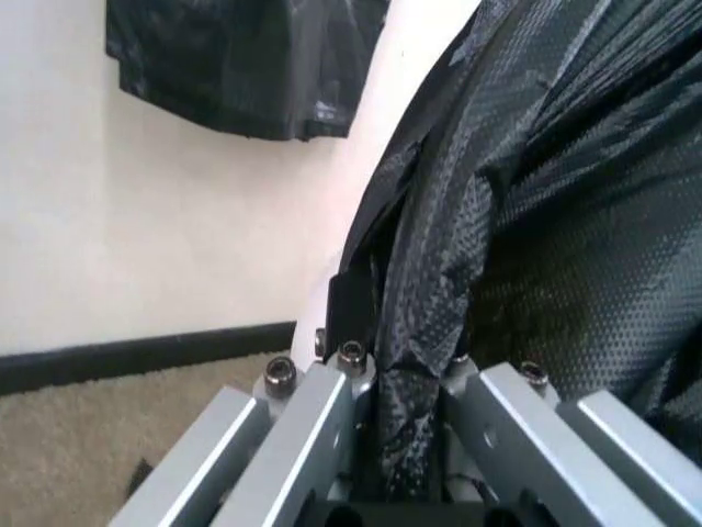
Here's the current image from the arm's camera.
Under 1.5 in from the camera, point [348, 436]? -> no
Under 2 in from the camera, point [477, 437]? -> no
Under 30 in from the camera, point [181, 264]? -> yes
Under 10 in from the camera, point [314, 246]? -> no
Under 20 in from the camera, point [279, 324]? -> no
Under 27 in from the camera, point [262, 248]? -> yes
